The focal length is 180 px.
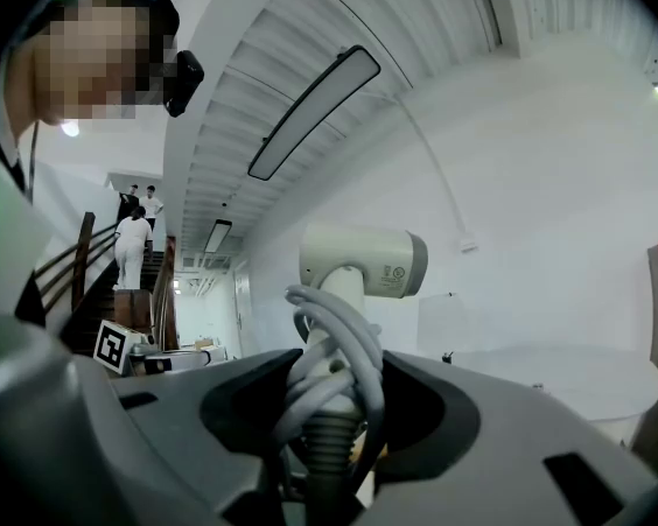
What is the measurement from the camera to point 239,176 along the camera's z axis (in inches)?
77.16

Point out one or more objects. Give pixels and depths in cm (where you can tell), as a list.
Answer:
- grey cord (347,342)
- hair dryer (361,263): 14.6 cm

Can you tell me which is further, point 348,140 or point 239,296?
point 239,296

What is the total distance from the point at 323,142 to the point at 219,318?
573.5cm

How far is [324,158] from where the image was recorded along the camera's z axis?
5.822ft

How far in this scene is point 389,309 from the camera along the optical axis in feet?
3.645

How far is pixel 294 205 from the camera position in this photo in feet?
7.065

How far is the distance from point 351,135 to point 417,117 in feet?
2.193

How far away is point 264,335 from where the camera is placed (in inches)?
104.04

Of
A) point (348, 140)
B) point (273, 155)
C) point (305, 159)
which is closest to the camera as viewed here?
point (273, 155)

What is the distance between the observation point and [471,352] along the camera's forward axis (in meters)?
0.701

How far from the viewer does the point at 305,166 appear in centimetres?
195.5

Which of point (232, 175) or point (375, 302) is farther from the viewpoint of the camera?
point (232, 175)

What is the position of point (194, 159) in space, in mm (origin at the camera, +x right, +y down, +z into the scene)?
(-1448, -1100, 1497)

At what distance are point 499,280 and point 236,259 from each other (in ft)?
15.459

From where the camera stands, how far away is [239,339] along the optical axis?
375.0 centimetres

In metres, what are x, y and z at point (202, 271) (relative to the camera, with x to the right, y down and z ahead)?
(-3.727, 0.224, 4.653)

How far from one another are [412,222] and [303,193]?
55.19 inches
